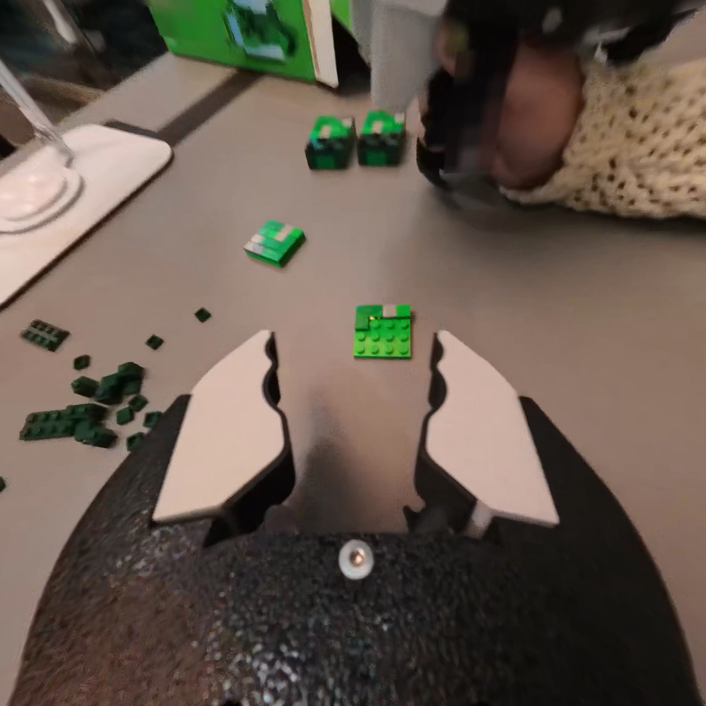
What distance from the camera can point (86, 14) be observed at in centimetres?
179.2

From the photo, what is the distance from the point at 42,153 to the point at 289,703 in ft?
1.619

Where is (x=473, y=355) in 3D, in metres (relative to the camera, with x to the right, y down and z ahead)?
(0.044, 0.001, 0.108)

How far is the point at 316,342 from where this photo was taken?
179mm

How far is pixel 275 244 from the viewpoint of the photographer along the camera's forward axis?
21.0cm

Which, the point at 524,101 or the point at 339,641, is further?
the point at 524,101

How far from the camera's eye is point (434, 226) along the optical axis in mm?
208

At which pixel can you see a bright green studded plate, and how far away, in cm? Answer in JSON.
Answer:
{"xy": [383, 332], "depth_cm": 17.3}

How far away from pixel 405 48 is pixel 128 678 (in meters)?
0.190

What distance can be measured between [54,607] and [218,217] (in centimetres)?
25.5

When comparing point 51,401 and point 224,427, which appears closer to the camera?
point 224,427

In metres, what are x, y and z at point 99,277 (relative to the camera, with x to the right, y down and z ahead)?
(-0.196, -0.058, 0.228)

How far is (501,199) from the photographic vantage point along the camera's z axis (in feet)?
0.689

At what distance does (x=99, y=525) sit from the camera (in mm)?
57

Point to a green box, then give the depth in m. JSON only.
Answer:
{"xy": [245, 34], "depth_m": 0.320}

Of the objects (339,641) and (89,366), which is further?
(89,366)

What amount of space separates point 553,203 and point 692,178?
64mm

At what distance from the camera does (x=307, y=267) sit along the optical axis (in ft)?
0.676

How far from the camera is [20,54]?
2449mm
